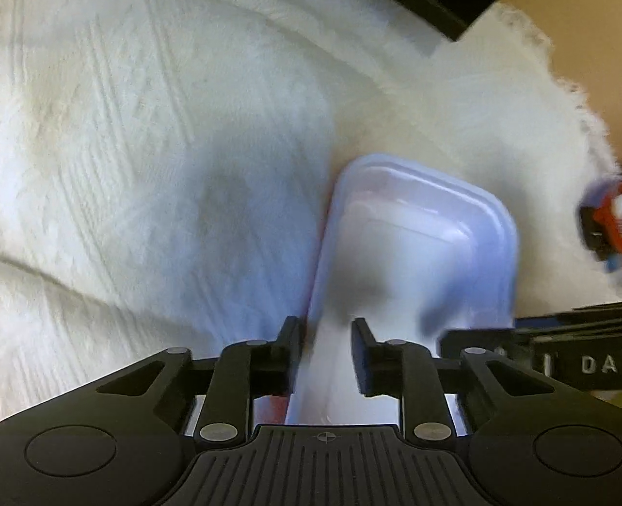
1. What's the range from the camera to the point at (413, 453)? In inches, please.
around 2.2in
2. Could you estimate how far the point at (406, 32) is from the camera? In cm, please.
around 24.9cm
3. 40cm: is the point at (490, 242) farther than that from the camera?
no
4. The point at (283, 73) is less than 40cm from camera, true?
yes
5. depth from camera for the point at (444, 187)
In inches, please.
around 7.2in
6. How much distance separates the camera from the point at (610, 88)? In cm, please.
around 29.9cm
